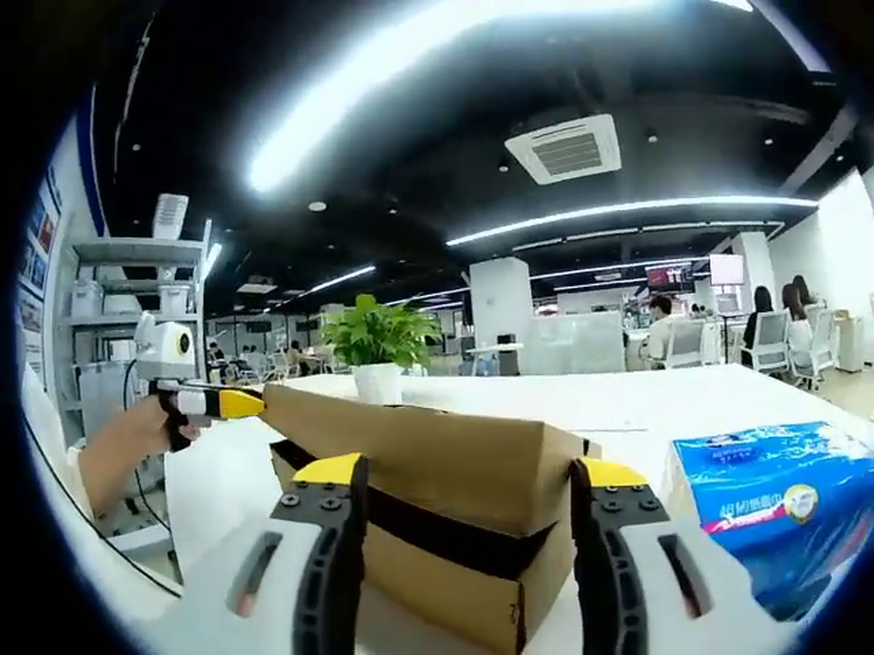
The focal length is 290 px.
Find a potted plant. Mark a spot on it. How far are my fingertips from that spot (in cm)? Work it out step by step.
Where the fingertips would meet: at (484, 450), depth ~ 12.8 cm
Potted plant: at (374, 337), depth ~ 77.2 cm
Ahead = object depth - fingertip depth = 77.2 - 12.8 = 64.4 cm
Right of the fingertips ~ -24.9 cm
Down from the fingertips ~ -4.2 cm
Straight-line distance = sqrt(ahead**2 + right**2 + down**2) = sqrt(64.4**2 + (-24.9)**2 + (-4.2)**2) = 69.2 cm
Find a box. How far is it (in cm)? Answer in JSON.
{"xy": [489, 478], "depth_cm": 9.2}
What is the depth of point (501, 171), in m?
2.658
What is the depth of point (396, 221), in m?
3.619
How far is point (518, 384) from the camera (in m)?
0.999
